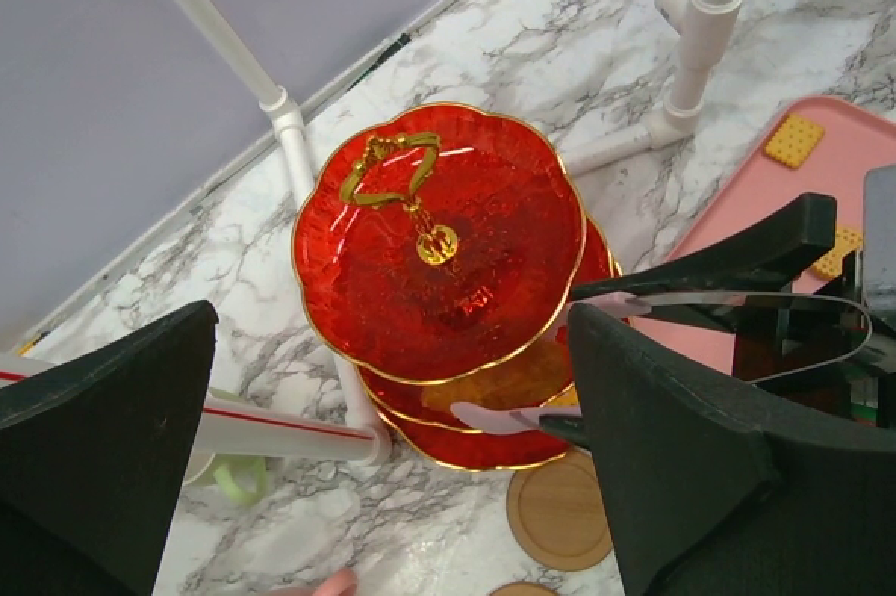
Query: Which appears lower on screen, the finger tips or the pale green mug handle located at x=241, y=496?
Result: The pale green mug handle located at x=241, y=496.
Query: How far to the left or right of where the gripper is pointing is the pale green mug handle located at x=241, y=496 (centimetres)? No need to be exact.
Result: 14 centimetres to the left.
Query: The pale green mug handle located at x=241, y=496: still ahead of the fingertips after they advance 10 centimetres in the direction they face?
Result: No.
